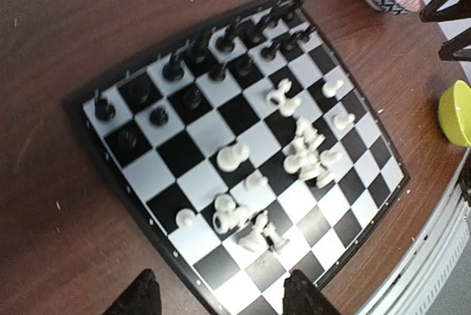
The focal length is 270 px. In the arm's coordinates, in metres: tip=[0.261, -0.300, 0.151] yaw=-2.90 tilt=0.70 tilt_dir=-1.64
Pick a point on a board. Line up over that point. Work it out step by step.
Board: at (170, 174)
Where the gripper would land: (184, 242)
Gap right in the image ≈ -0.013 m
Gap up in the image ≈ 0.056 m
Image right, in the arm's axes = (cos(yaw), sin(yaw)) = (cos(-2.90), sin(-2.90)) = (-0.971, -0.239)
Image up, in the arm's axes = (-sin(yaw), cos(yaw)) = (0.239, -0.971)
Move = gap right × image right + gap up × image up = -0.013 × (-0.971, -0.239) + 0.056 × (0.239, -0.971) = (0.026, -0.051) m
New position = tip + move = (0.261, -0.300) + (0.026, -0.051) = (0.287, -0.351) m
Length of the move = √(0.026² + (-0.051)²) = 0.057 m
Lined up to begin with (within 0.02 m)? 0.057 ≥ 0.02, so no
